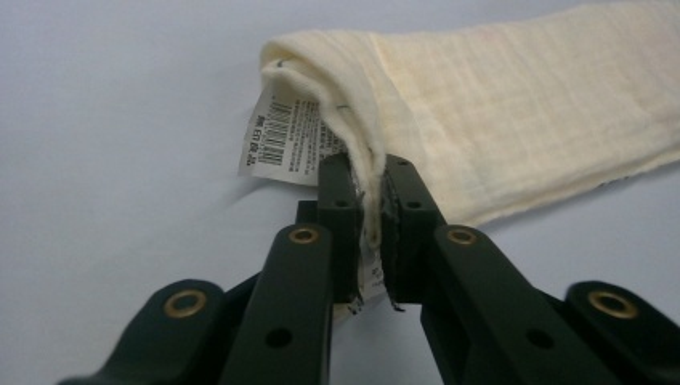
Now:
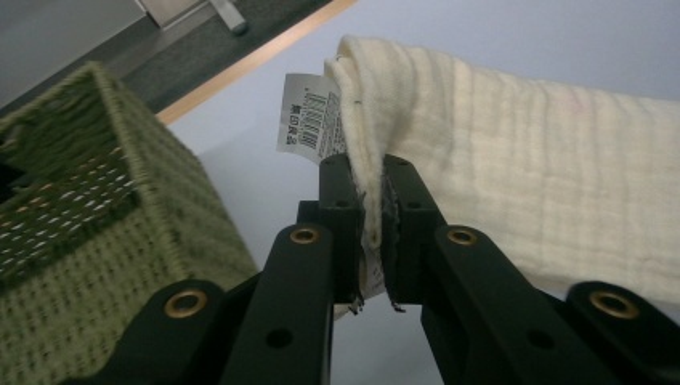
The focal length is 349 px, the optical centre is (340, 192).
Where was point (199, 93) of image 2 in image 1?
out of view
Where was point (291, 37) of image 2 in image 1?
out of view
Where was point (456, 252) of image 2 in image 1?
on the gripper
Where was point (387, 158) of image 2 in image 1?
moved
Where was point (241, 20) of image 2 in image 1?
out of view
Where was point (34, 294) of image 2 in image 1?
out of view
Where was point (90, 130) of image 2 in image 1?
out of view
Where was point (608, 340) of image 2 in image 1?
on the gripper
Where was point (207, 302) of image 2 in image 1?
on the gripper
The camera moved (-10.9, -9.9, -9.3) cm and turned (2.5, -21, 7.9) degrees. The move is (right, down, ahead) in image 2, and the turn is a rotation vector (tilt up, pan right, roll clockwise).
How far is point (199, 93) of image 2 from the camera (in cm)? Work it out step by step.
In image 1: out of view, so can't triangulate
Estimated depth ≈ 35.6 cm
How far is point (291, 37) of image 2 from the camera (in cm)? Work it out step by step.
In image 1: out of view, so can't triangulate
Estimated depth ≈ 37.8 cm
